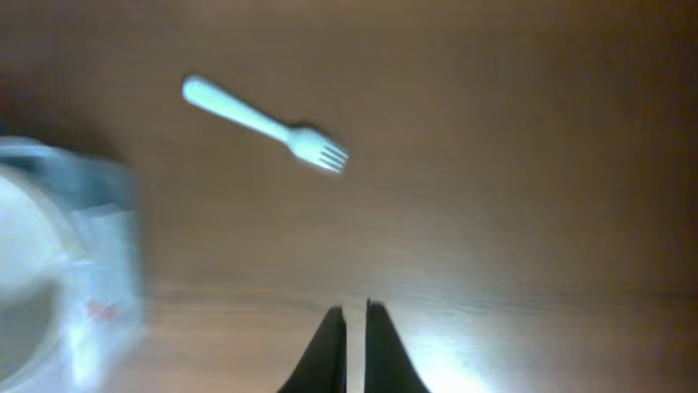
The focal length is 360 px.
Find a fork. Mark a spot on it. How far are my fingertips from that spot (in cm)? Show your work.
Where the fingertips would meet: at (345, 325), depth ≈ 9.5 cm
Fork: at (267, 124), depth ≈ 32.2 cm
Ahead = object depth − fingertip depth = 32.2 − 9.5 = 22.7 cm
Right of the fingertips ≈ -7.1 cm
Down from the fingertips ≈ -9.9 cm
Total distance = √(ahead² + right² + down²) = √(22.7² + (-7.1)² + (-9.9)²) = 25.8 cm
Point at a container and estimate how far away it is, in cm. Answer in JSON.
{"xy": [75, 295], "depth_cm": 25.4}
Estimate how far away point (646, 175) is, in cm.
33.7
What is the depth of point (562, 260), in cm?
34.1
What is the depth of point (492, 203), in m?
0.33
